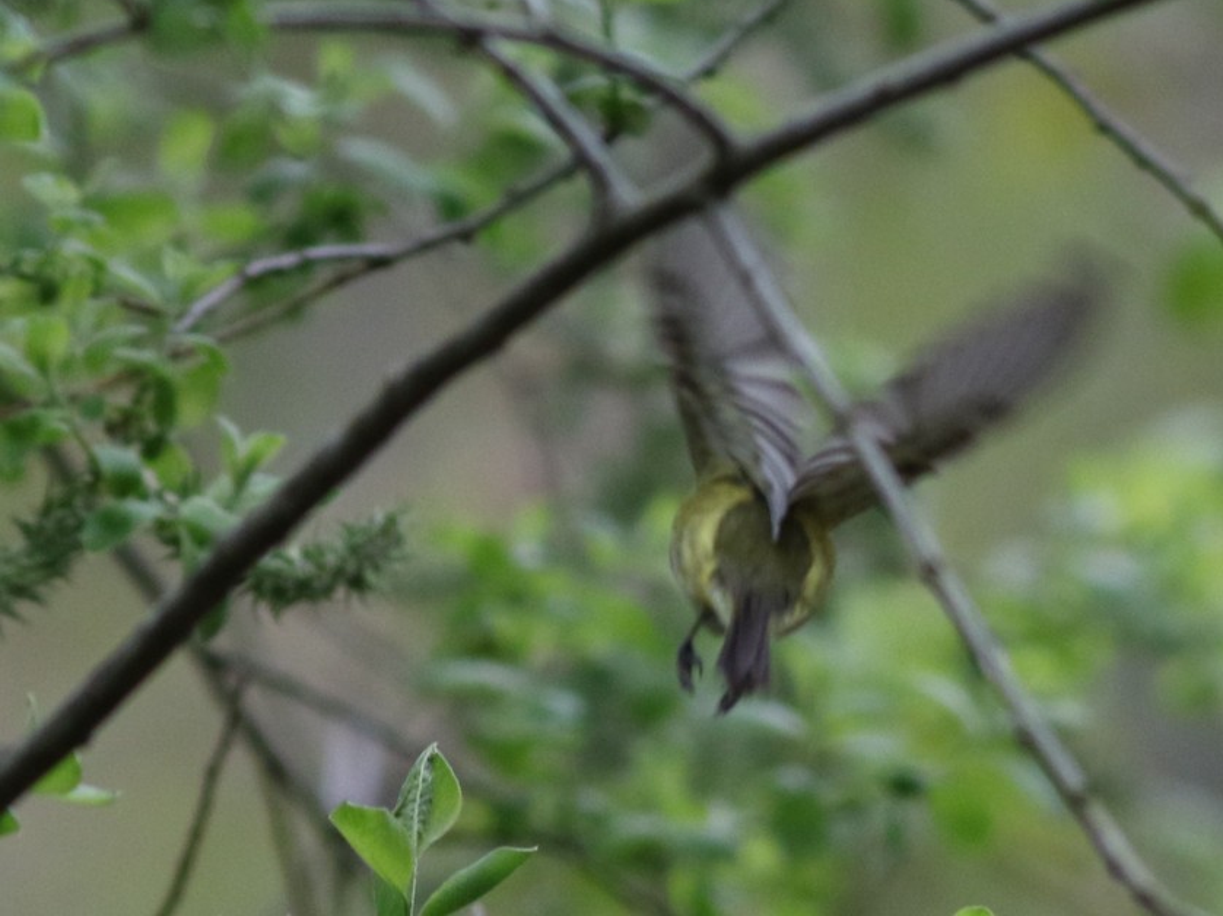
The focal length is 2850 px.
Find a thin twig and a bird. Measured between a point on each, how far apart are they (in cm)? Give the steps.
Thin twig: at (1172, 187), depth ~ 52.7 cm
Bird: at (820, 489), depth ~ 49.1 cm
Gap in the image plane ~ 8.4 cm
Depth gap = 52.7 - 49.1 = 3.6 cm
Straight-line distance = sqrt(gap in the image plane**2 + depth gap**2) = sqrt(8.4**2 + 3.6**2) = 9.1 cm
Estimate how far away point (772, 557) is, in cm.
50.3
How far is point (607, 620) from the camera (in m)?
0.723
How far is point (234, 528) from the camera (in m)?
0.504
